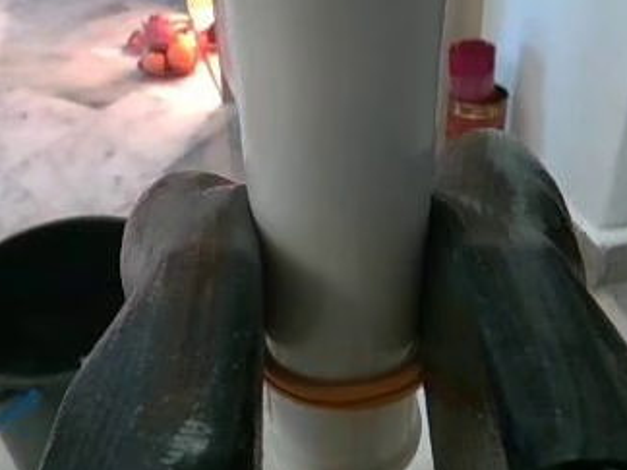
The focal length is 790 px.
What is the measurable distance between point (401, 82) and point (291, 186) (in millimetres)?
15

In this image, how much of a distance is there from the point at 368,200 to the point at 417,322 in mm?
24

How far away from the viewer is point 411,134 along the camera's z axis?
0.260ft

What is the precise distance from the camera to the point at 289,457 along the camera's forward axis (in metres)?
0.109

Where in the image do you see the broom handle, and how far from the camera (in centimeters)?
(326, 93), 7.3 centimeters

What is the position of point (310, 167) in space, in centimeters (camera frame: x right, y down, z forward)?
(0.0, -0.7, 7.8)

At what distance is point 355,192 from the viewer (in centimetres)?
7.9

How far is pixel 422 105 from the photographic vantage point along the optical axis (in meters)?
0.080

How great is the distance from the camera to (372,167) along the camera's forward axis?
0.255 ft

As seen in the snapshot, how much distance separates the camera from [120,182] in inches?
62.85

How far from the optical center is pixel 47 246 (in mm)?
1015

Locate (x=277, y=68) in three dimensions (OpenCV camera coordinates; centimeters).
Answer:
(-0.3, -1.6, 7.2)

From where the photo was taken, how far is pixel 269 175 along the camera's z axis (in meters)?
0.082

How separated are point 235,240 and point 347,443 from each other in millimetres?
36
